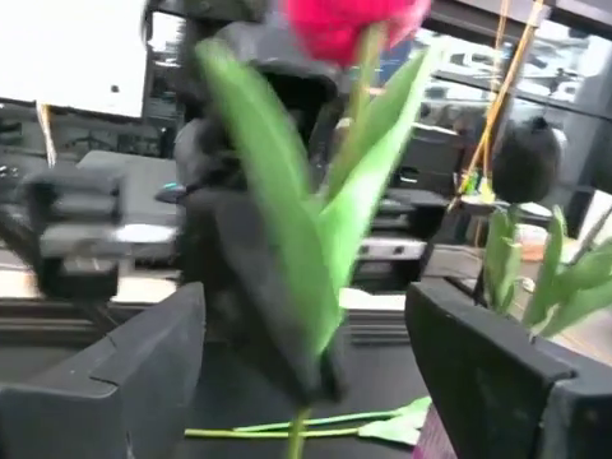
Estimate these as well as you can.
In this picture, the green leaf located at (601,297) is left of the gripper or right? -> right
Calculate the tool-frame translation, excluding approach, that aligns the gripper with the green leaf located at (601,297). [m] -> 0.190 m right; 0.073 m down
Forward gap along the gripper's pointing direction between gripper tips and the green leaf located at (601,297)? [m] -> 0.127 m
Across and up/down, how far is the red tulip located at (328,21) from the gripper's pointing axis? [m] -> 0.005 m right; 0.071 m up
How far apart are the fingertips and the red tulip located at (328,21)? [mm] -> 83 mm
